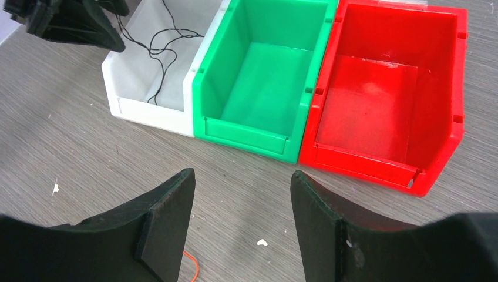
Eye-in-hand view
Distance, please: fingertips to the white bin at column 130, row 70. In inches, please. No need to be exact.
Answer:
about 10 in
